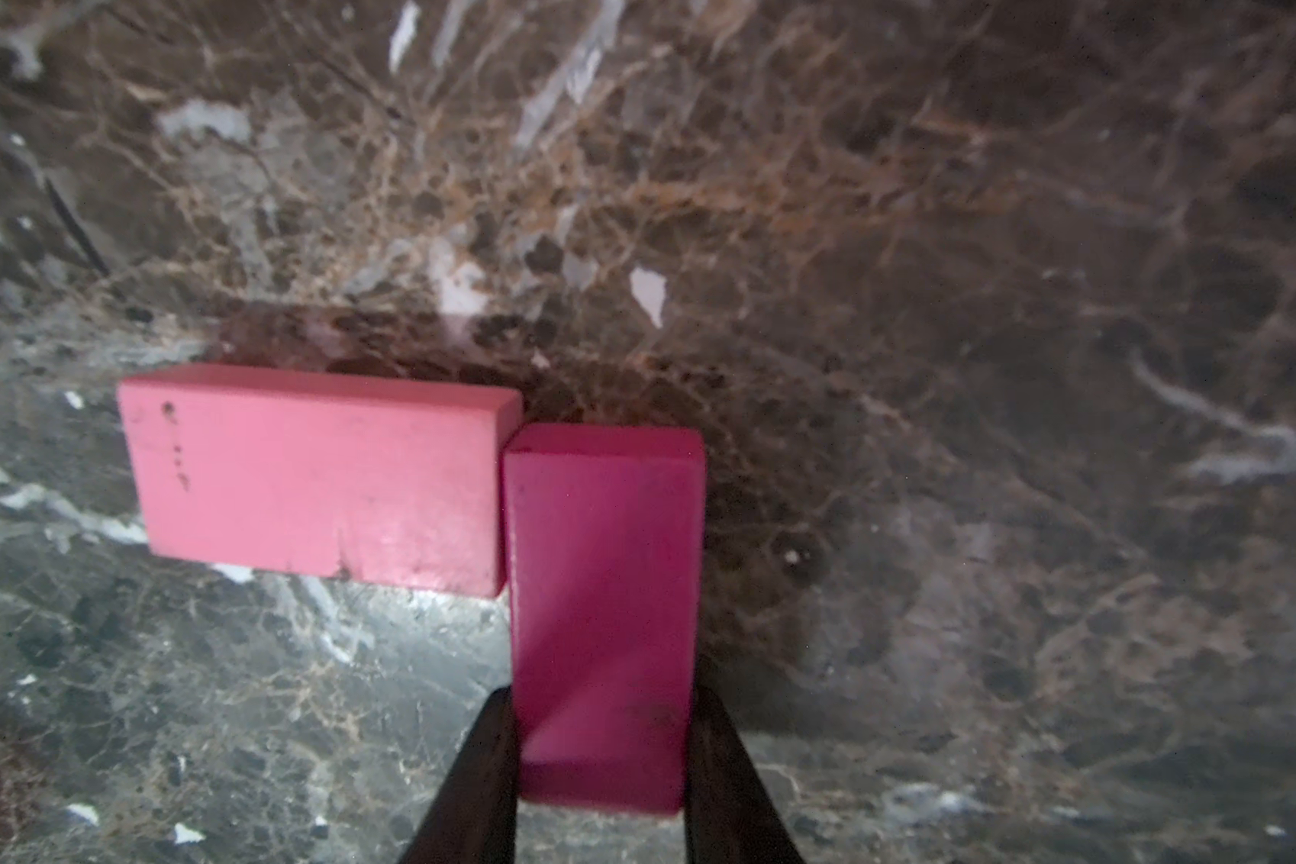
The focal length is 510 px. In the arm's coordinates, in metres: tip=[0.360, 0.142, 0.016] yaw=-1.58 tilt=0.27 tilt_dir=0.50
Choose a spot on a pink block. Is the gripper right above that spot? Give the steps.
Pink block: pixel (320, 472)
Spot straight below the gripper: (597, 712)
Error right in the image ~ -0.040 m
Error up in the image ~ 0.046 m
Image right, in the arm's axes = (cos(yaw), sin(yaw)) = (cos(-1.58), sin(-1.58)) = (-0.009, -1.000)
Image up, in the arm's axes = (-sin(yaw), cos(yaw)) = (1.000, -0.009)
Move = error right * image right + error up * image up = -0.040 * (-0.009, -1.000) + 0.046 * (1.000, -0.009) = (0.046, 0.040) m
New position = tip + move = (0.360, 0.142) + (0.046, 0.040) = (0.406, 0.182) m
Distance to move = sqrt(0.046**2 + 0.040**2) = 0.061 m
Lined up (within 0.02 m)? 0.061 >= 0.02, so no
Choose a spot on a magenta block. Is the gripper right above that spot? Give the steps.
Magenta block: pixel (601, 607)
Spot straight below the gripper: (597, 712)
Error right in the image ~ 0.003 m
Error up in the image ~ 0.028 m
Image right, in the arm's axes = (cos(yaw), sin(yaw)) = (cos(-1.58), sin(-1.58)) = (-0.009, -1.000)
Image up, in the arm's axes = (-sin(yaw), cos(yaw)) = (1.000, -0.009)
Move = error right * image right + error up * image up = 0.003 * (-0.009, -1.000) + 0.028 * (1.000, -0.009) = (0.028, -0.003) m
New position = tip + move = (0.360, 0.142) + (0.028, -0.003) = (0.388, 0.139) m
Distance to move = sqrt(0.028**2 + (-0.003)**2) = 0.028 m
Lined up (within 0.02 m)? 0.028 >= 0.02, so no
